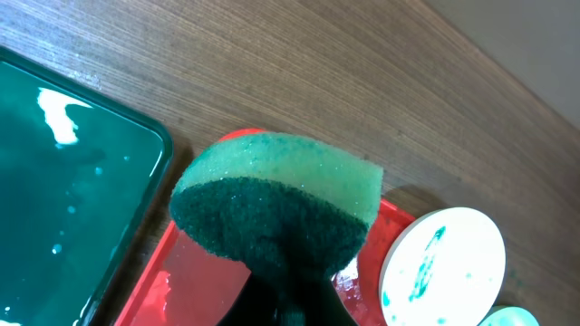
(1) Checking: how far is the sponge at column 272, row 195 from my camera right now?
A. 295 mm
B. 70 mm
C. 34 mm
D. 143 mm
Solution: B
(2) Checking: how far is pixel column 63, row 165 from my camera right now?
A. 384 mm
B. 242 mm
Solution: B
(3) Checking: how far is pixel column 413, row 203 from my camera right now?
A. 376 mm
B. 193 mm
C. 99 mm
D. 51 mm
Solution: A
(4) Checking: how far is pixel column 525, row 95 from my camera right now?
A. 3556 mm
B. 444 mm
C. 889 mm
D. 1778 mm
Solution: B
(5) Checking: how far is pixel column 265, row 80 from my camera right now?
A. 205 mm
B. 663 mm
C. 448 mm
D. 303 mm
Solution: D
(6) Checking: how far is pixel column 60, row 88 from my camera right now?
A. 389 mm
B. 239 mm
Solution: B
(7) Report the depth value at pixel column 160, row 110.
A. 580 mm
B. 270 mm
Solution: B
